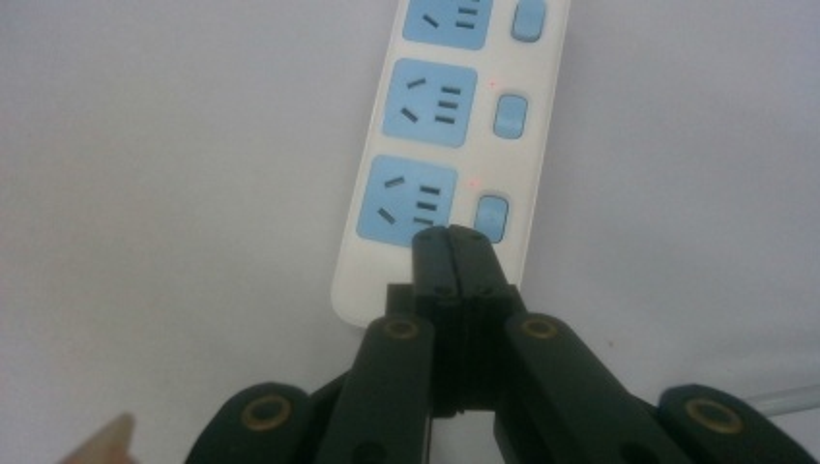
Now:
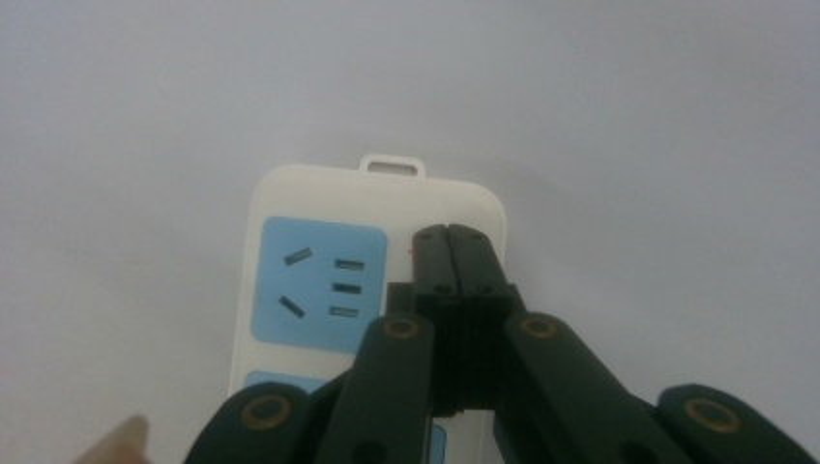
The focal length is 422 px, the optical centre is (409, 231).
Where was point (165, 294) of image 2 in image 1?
[320, 55]
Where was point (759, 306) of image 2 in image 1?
[748, 84]
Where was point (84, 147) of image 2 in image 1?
out of view
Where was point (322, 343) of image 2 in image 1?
[449, 43]
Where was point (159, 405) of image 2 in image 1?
[305, 129]
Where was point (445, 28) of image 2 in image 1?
out of view
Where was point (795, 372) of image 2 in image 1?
[774, 129]
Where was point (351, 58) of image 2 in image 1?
out of view
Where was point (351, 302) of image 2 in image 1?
[470, 20]
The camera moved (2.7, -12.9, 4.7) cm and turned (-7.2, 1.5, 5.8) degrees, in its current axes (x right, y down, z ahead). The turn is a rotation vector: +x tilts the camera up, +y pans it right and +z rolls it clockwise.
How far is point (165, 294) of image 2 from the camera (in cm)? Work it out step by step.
Same point in image 1: (320, 55)
Lens distortion: small
Corrected for the turn = (320, 55) rotated by (7.2, -1.5, -5.8) degrees = (281, -1)
Disparity in y = -1 − 294 = -295 px
Pixels from centre = -1 − 231 = -232 px
Depth = (focal length × move down − pixels from centre × move ahead) / disparity = (422 × (-12.9) − (-232) × 4.7) / (-295) = (-5443.8 − (-1090.4)) / (-295) = -4353.4 / (-295) = 14.8 cm
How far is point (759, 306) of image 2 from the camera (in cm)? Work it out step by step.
Same point in image 1: (748, 84)
Lens distortion: small
Corrected for the turn = (748, 84) rotated by (7.2, -1.5, -5.8) degrees = (730, -10)
Disparity in y = -10 − 306 = -316 px
Pixels from centre = -10 − 231 = -241 px
Depth = (focal length × move down − pixels from centre × move ahead) / disparity = (422 × (-12.9) − (-241) × 4.7) / (-316) = (-5443.8 − (-1132.7)) / (-316) = -4311.1 / (-316) = 13.6 cm
